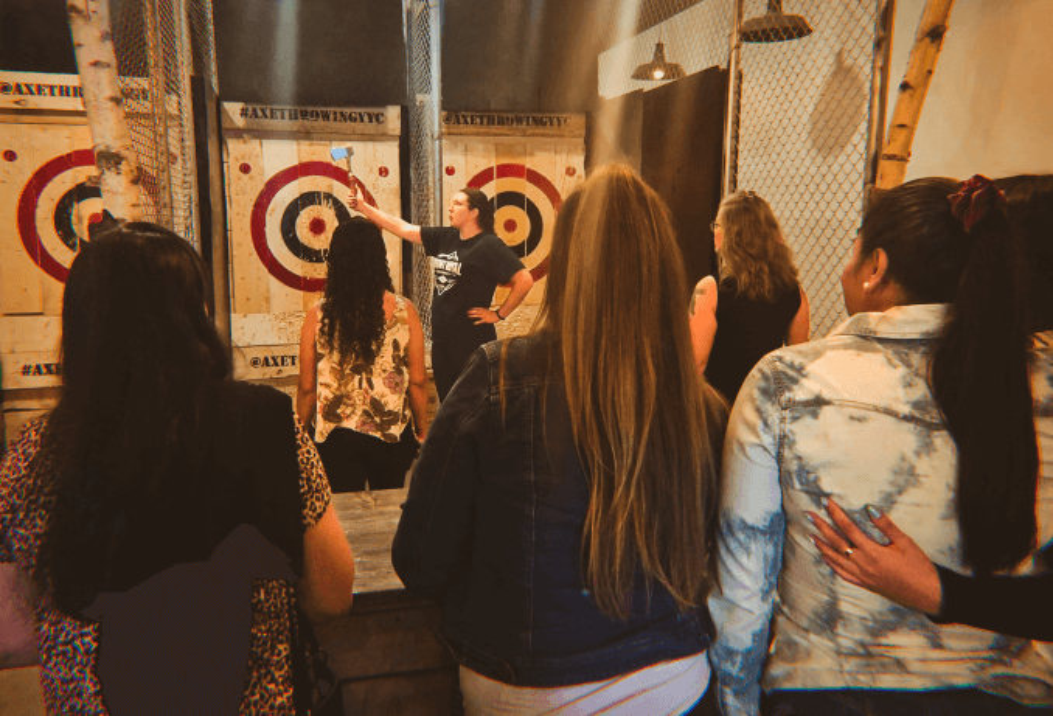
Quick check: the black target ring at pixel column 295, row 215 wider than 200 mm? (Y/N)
Y
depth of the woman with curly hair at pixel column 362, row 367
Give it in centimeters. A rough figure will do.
Roughly 274 cm
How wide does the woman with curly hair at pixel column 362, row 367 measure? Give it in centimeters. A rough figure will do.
Roughly 42 cm
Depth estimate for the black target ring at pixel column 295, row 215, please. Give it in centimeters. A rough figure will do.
Roughly 453 cm
